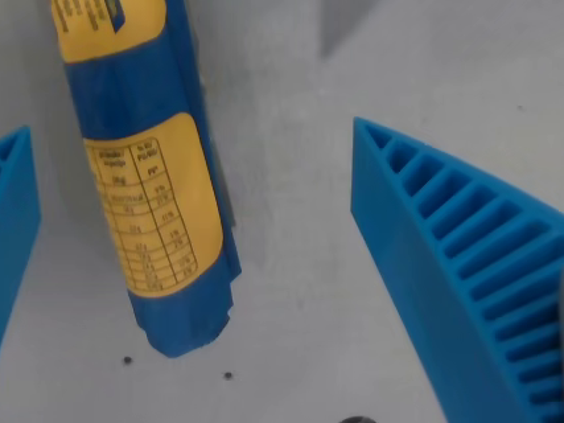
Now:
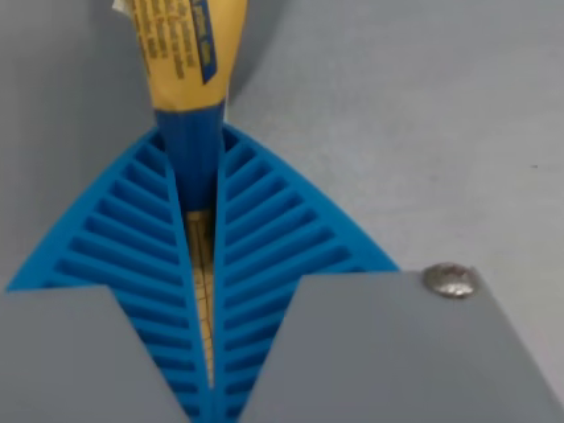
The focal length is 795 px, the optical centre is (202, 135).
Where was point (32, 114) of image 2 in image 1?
[46, 58]
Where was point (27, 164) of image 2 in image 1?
[42, 106]
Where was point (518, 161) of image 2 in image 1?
[506, 102]
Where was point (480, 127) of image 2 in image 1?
[469, 69]
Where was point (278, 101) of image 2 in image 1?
[278, 44]
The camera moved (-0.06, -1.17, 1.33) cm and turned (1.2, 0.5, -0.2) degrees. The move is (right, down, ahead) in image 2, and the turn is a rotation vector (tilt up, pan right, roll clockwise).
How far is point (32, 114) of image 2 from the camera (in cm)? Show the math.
Same point in image 1: (46, 58)
Lens distortion: small
Without the rotation = (46, 58) rotated by (-1.2, -0.5, 0.2) degrees = (39, 74)
Disparity in y = 74 − 114 = -40 px
Pixels from centre = 74 − 135 = -61 px
Depth = (focal length × move down − pixels from centre × move ahead) ÷ disparity = (795 × (-1.17) − (-61) × 1.33) ÷ (-40) = (-930.15 − (-81.13)) ÷ (-40) = -849.02 ÷ (-40) = 21.2 cm
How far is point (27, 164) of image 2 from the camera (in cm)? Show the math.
Same point in image 1: (42, 106)
Lens distortion: small
Without the rotation = (42, 106) rotated by (-1.2, -0.5, 0.2) degrees = (35, 122)
Disparity in y = 122 − 164 = -42 px
Pixels from centre = 122 − 135 = -13 px
Depth = (focal length × move down − pixels from centre × move ahead) ÷ disparity = (795 × (-1.17) − (-13) × 1.33) ÷ (-42) = (-930.15 − (-17.29)) ÷ (-42) = -912.86 ÷ (-42) = 21.7 cm
